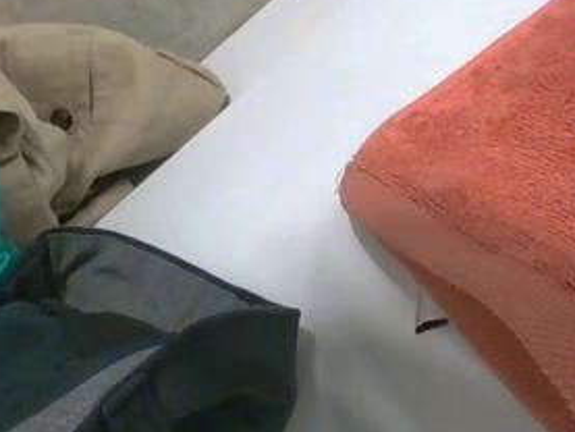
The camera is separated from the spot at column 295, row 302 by 30.3 cm.
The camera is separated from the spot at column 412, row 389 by 23.3 cm.
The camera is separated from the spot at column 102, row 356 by 21.1 cm.
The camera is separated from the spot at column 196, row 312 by 32.1 cm.
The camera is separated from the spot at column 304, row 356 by 27.7 cm.
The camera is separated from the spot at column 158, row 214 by 46.5 cm.
